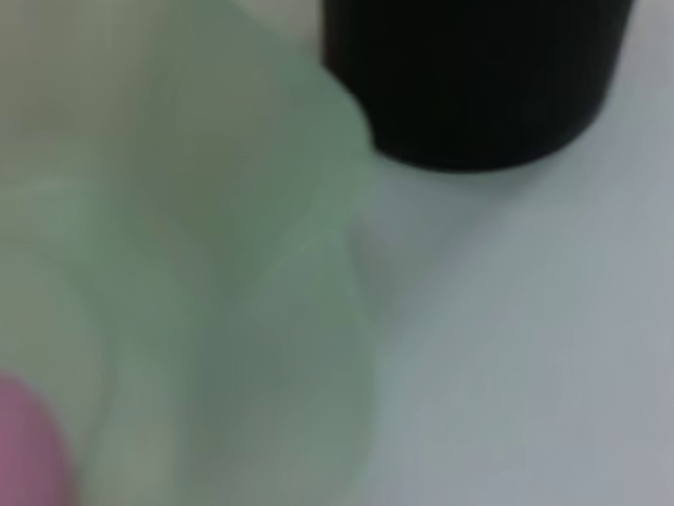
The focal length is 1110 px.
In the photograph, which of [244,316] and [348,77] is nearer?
[244,316]

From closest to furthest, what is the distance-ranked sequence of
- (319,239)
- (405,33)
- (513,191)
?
(319,239) < (405,33) < (513,191)

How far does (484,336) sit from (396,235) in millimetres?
35

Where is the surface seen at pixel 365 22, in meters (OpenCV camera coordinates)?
(0.007, -0.056, 0.268)

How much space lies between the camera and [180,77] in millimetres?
273

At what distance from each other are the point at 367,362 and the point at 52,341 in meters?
0.097

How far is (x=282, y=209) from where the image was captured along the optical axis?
0.243 meters

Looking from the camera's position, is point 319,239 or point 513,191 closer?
point 319,239

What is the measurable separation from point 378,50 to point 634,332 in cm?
9.1

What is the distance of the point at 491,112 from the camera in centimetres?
27.8

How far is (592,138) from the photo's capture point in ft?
0.994

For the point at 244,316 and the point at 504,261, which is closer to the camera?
the point at 244,316

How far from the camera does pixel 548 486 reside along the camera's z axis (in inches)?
10.01

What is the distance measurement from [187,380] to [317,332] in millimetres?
55

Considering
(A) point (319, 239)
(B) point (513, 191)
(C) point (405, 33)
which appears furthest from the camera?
(B) point (513, 191)

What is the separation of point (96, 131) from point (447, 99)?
94mm

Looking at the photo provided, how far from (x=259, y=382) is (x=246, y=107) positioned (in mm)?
66

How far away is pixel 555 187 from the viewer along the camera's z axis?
0.968 feet

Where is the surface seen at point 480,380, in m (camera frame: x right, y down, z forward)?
(0.034, 0.030, 0.268)

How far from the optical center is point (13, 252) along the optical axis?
289 mm

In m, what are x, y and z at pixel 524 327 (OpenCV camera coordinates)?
(0.045, 0.018, 0.275)

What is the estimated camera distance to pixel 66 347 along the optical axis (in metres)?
0.274

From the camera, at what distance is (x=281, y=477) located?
0.221 metres
